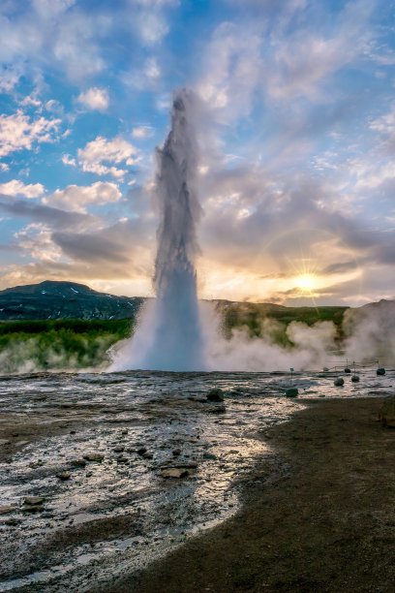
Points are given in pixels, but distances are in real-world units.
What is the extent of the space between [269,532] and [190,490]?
6.25 feet

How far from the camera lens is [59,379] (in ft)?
102

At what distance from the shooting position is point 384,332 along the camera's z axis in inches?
2176

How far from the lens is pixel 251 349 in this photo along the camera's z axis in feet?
147

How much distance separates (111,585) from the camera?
4.18m

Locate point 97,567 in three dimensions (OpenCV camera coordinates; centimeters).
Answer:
(-100, 271, 455)

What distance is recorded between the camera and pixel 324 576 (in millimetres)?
4211

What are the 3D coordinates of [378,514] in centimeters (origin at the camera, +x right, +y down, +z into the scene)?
(222, 268, 559)

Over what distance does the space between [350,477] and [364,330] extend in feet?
183

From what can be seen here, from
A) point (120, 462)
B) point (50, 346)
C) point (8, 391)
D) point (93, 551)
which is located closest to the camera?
point (93, 551)

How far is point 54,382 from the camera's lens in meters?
29.2

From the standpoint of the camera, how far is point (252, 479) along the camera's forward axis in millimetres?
7355

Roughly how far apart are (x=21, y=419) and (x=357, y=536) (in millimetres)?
12245

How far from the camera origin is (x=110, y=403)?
18281mm

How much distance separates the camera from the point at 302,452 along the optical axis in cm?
928

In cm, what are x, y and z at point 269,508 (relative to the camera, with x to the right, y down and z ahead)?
(96, 281, 604)

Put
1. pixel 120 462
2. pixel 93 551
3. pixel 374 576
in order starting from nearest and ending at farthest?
1. pixel 374 576
2. pixel 93 551
3. pixel 120 462

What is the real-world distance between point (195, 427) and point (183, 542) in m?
7.32

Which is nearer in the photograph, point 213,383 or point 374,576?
point 374,576

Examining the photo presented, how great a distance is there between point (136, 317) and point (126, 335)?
95.4 feet

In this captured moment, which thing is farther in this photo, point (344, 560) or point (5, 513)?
point (5, 513)

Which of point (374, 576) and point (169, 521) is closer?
point (374, 576)

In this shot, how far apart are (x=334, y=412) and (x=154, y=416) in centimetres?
585
